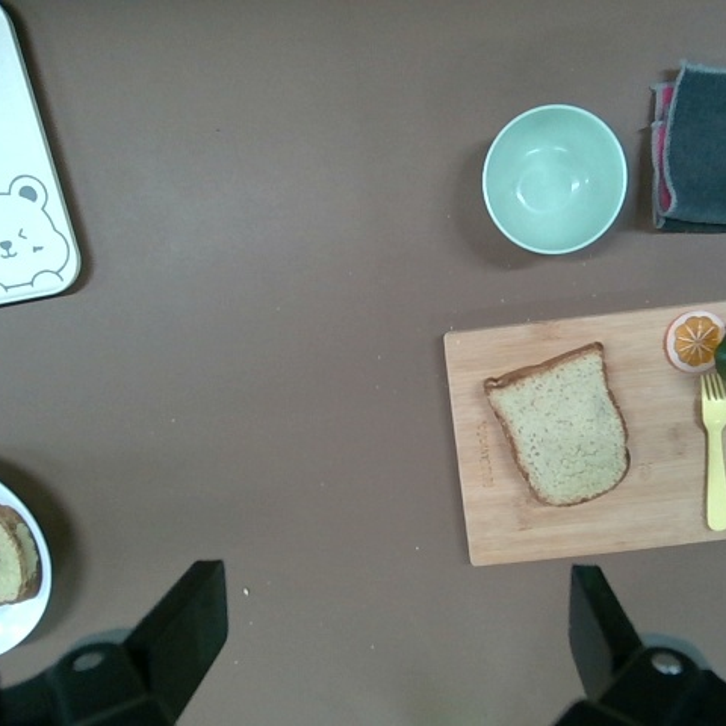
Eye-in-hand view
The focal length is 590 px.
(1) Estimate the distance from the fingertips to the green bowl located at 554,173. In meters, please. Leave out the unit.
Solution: 0.440
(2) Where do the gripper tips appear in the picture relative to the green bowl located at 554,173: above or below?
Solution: below
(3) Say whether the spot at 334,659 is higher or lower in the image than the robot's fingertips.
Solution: lower
